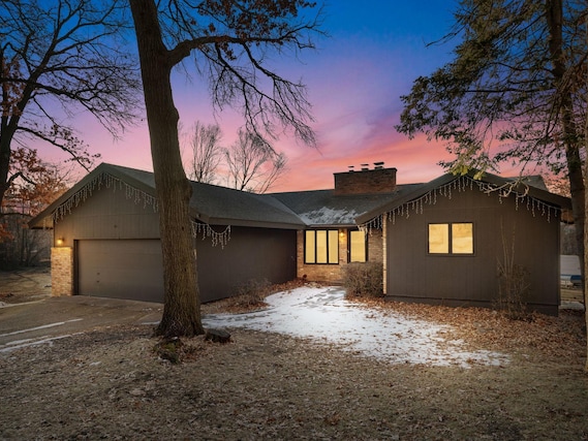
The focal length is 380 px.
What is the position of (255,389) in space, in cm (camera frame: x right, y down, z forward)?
(-44, 194, 440)

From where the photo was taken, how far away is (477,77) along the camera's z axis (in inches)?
309

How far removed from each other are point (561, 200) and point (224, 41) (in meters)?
8.34

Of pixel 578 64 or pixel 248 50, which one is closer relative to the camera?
pixel 578 64

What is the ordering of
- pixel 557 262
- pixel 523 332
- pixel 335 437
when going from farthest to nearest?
1. pixel 557 262
2. pixel 523 332
3. pixel 335 437

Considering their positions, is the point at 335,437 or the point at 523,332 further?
the point at 523,332

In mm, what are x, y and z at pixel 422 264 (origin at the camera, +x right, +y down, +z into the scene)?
(3617, 1253, 10663)

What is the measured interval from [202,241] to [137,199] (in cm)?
240

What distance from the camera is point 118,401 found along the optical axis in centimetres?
400

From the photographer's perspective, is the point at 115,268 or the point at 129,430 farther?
the point at 115,268

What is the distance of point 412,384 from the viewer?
15.2 feet

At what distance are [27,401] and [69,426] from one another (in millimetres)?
994

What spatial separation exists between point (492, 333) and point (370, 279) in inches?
189

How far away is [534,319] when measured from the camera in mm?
8399

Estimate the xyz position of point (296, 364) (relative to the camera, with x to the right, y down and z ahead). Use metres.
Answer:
(0.03, 2.05, 5.45)

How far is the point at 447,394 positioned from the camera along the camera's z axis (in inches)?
168

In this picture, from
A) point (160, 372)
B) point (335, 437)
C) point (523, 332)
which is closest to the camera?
point (335, 437)

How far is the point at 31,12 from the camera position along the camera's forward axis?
40.3 ft

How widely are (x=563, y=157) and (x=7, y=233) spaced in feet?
64.8

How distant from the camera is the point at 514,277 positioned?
8.94 metres

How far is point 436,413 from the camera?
3.74m

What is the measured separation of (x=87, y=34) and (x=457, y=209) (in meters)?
13.7

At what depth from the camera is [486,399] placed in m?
4.05
